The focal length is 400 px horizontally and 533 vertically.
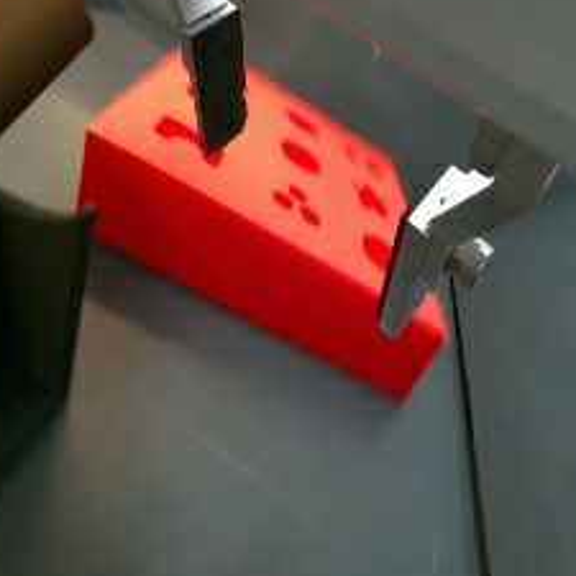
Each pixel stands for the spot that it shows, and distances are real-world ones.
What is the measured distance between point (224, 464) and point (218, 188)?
115 mm

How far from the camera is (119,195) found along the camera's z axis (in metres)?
0.223

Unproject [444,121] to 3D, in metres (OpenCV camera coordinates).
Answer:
(0.190, -0.152, 0.487)

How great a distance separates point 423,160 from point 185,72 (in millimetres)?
309

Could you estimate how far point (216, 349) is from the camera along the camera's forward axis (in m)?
0.227

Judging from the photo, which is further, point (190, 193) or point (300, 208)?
point (300, 208)

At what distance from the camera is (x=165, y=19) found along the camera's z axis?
51.8 centimetres

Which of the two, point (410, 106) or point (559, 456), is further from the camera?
point (410, 106)

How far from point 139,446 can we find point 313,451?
90mm

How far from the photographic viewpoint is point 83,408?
17.0cm

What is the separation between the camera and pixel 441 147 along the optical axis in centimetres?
49.2

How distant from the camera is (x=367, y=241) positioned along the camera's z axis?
291mm

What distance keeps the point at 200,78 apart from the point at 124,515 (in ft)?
0.421

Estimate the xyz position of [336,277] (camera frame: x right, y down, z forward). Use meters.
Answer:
(0.029, -0.005, 0.237)

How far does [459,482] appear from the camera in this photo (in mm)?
251

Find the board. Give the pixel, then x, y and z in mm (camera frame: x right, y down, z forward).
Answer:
(244,229), at (-25, -25, 227)

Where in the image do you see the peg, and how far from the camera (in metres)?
[14,75], 0.133 metres

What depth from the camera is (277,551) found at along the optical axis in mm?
172

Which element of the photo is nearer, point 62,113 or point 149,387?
point 149,387
